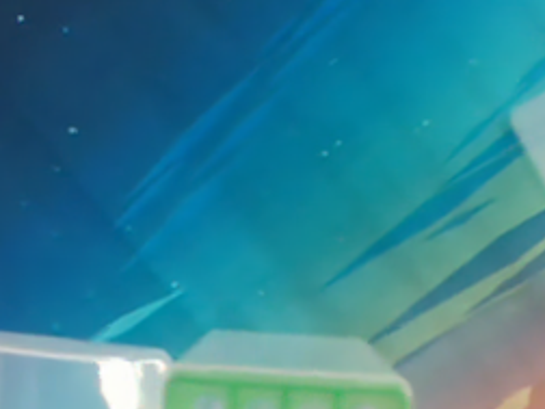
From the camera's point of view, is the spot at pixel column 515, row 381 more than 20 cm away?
yes
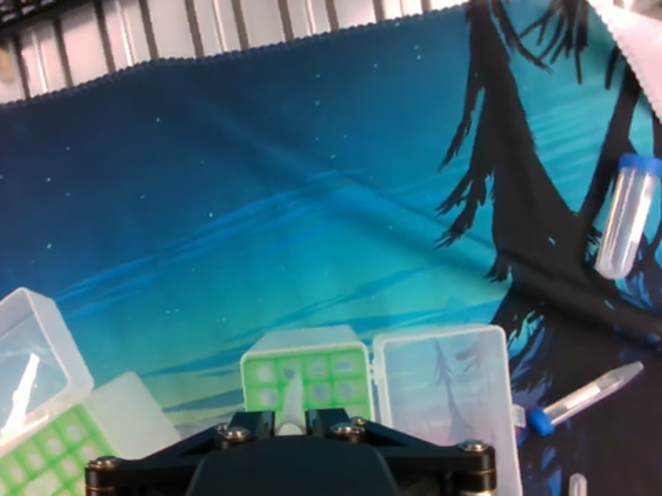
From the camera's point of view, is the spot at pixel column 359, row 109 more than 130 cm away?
no
